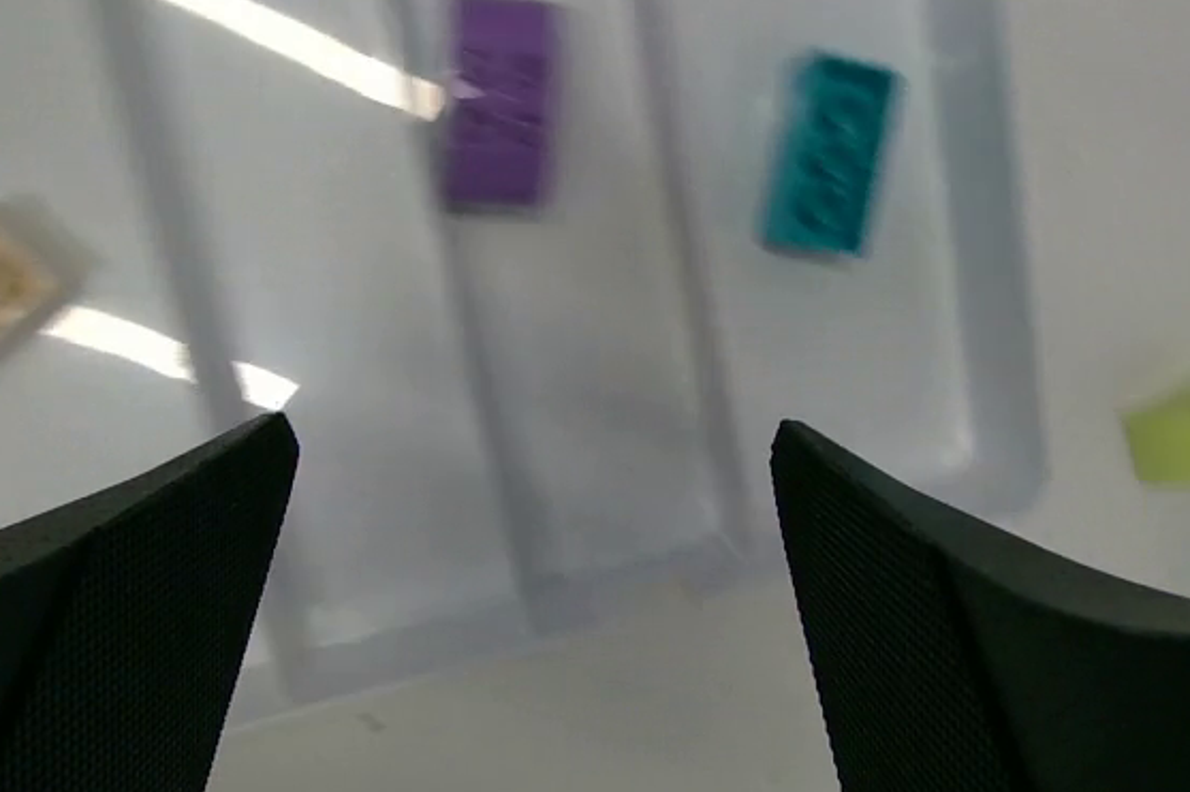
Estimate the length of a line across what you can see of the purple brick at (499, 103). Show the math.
Physical size ≈ 2.9 cm
Opposite edges: (451, 101), (554, 106)
Apparent size = √((554 - 451)² + (106 - 101)²) = 103 px
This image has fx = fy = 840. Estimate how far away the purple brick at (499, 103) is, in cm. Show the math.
Depth = focal length × physical size / apparent size = 840 × 2.9 / 103 = 23.7 cm
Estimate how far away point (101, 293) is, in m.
0.265
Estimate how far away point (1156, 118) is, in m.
0.324
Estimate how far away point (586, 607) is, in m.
0.314
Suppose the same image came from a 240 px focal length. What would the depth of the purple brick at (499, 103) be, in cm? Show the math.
Depth = focal length × physical size / apparent size = 240 × 2.9 / 103 = 6.8 cm
